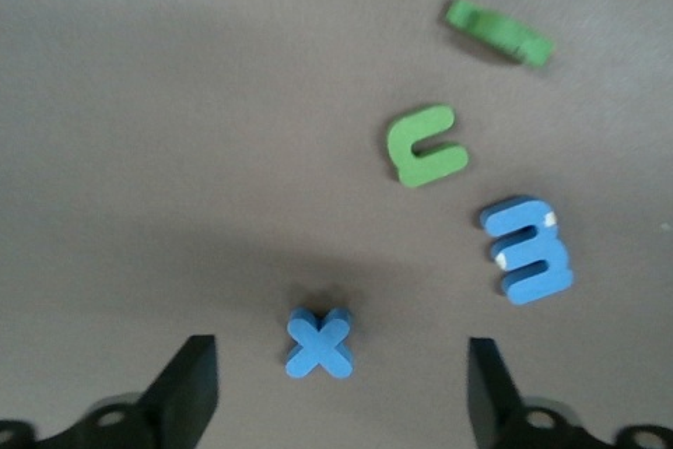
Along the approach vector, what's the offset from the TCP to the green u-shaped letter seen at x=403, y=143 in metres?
0.019 m
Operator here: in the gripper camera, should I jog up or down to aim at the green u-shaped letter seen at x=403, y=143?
up
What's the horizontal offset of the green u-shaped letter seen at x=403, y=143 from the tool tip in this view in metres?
right 0.020 m
